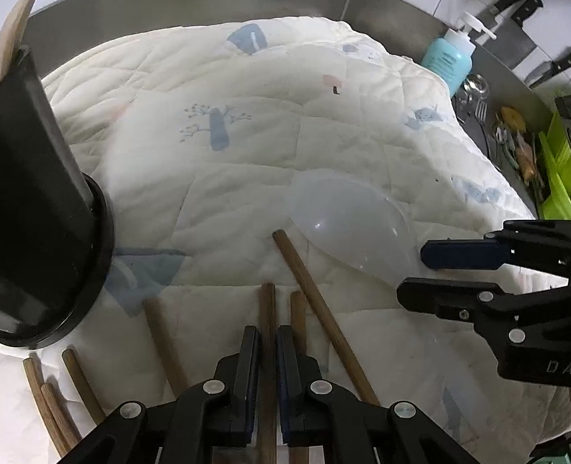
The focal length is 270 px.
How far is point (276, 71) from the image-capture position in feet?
0.793

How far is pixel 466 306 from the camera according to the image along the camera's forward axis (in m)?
0.099

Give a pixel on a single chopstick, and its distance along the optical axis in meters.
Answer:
(267,305), 0.132 meters

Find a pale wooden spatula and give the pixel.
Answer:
(13, 29)

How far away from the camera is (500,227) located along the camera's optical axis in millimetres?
208

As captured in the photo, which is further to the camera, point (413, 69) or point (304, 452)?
point (413, 69)

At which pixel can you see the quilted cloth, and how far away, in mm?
[224, 87], 214 mm

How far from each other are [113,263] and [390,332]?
0.510 ft

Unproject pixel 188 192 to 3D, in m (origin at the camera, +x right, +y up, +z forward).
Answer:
(-0.057, 0.024, 0.155)

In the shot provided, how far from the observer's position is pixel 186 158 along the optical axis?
168 mm

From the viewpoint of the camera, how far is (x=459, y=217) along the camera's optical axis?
7.68 inches

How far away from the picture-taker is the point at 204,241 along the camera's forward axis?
142 millimetres

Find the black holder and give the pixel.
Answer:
[6, 203]

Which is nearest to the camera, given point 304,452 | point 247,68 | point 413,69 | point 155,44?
point 304,452

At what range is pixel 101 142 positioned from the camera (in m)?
0.163

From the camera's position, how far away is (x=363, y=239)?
0.537 ft

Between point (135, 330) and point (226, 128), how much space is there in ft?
0.484

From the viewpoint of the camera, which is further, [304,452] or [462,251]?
[462,251]

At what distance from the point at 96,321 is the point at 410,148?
0.884 feet

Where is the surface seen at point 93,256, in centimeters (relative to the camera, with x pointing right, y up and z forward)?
(-9.5, -1.0, 11.2)

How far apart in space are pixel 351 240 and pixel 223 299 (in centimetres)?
8.2
